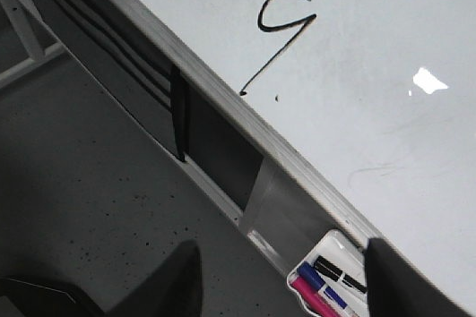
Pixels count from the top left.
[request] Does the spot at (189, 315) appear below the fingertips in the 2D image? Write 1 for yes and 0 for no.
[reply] 1.
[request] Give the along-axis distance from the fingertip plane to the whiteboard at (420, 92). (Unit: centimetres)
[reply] Looks like 21.1 cm.
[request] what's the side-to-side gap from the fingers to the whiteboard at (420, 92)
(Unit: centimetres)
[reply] 9.9 cm to the right, roughly.
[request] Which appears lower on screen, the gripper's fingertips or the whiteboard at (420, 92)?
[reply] In the photo, the gripper's fingertips appear lower than the whiteboard at (420, 92).
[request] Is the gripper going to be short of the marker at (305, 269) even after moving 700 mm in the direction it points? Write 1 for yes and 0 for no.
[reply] 0
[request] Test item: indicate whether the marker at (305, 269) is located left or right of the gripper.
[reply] It's right for the marker at (305, 269).
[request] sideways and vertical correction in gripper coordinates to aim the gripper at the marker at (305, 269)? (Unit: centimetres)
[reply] It's 2.5 cm to the right and 21.9 cm down in the gripper's frame.
